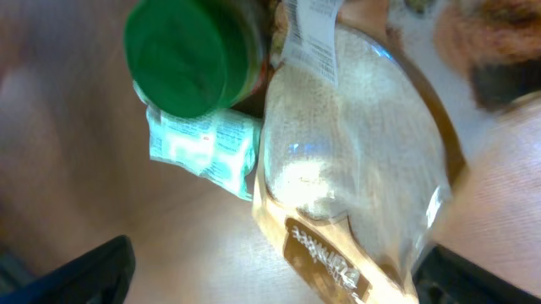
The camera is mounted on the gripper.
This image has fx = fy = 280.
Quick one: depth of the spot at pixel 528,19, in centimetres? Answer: 14.2 cm.
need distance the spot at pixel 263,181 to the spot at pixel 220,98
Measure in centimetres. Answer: 6.9 cm.
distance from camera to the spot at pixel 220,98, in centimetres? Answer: 14.0 cm.
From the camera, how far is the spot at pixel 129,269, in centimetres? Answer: 9.3 cm.
